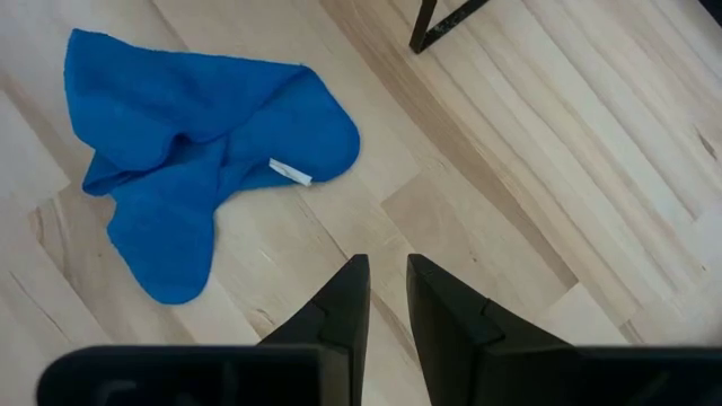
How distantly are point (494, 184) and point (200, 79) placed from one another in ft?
0.830

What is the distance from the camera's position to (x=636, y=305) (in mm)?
301

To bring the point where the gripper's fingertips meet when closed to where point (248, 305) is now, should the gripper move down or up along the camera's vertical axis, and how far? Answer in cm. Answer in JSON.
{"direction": "down", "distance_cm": 6.0}

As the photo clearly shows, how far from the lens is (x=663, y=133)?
31.4cm

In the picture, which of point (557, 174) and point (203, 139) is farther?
point (557, 174)

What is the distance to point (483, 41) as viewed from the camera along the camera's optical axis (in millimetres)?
313

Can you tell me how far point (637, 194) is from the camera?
1.011ft

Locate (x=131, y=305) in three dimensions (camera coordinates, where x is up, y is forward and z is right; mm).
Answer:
(-78, 279, -175)

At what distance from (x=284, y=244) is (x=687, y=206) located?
0.343 meters

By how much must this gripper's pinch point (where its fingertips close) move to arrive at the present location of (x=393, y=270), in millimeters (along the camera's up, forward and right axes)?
(-34, 184, 18)

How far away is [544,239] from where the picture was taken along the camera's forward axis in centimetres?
30.1

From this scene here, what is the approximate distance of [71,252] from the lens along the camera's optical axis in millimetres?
280

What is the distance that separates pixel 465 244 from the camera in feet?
0.977

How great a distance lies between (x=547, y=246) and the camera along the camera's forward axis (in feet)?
0.987

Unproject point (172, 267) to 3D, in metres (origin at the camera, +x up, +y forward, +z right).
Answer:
(-0.046, 0.266, -0.136)

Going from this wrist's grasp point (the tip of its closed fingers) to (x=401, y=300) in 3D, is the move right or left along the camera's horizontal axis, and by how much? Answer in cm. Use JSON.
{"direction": "right", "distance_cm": 2.4}

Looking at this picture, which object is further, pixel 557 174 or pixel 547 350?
pixel 557 174

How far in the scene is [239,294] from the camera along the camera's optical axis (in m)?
0.285

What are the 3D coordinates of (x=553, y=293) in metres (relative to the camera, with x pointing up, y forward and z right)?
(-0.074, 0.298, 0.161)

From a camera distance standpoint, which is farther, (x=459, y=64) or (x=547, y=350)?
(x=459, y=64)

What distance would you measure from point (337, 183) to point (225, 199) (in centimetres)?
9.0

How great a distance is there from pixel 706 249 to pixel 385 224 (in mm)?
276

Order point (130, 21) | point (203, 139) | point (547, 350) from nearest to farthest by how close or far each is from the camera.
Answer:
point (547, 350) < point (203, 139) < point (130, 21)

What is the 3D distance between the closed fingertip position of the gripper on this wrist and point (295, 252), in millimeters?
192

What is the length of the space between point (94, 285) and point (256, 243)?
12.8cm

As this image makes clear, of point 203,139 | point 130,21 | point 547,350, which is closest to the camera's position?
point 547,350

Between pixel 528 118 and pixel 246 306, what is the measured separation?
11.01 inches
